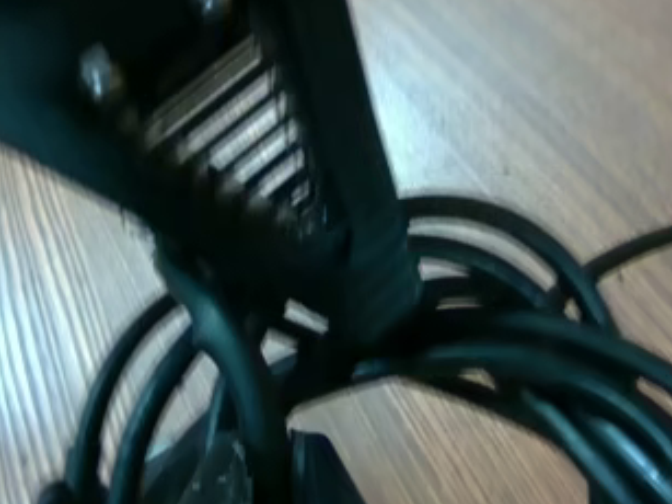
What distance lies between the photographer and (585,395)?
12.1 centimetres

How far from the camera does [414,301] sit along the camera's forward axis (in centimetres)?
12.8

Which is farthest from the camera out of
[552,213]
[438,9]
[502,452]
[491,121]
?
[438,9]

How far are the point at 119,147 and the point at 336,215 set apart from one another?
3.8cm

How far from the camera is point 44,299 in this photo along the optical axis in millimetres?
416

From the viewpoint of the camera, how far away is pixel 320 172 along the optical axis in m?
0.117

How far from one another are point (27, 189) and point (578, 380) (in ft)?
1.368

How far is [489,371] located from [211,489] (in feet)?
0.210

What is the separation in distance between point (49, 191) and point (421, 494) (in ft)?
0.962

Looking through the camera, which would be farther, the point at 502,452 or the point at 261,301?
the point at 502,452

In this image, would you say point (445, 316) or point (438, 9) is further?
point (438, 9)

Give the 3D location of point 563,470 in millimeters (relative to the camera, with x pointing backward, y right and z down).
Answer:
(-336, 102, 98)

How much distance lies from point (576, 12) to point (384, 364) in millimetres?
382

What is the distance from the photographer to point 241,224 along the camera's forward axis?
0.376 feet

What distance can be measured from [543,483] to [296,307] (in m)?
0.252

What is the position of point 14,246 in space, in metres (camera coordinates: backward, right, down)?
(-0.436, -0.205, -0.003)

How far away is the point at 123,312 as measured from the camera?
1.326 ft

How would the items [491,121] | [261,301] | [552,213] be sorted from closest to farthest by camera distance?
1. [261,301]
2. [552,213]
3. [491,121]

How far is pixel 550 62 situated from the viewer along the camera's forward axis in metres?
0.431

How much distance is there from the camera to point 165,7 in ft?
0.327

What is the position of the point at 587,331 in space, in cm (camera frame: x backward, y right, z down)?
(-12.4, 4.2, 1.3)

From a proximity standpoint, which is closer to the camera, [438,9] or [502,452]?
[502,452]

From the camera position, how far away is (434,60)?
1.461 ft
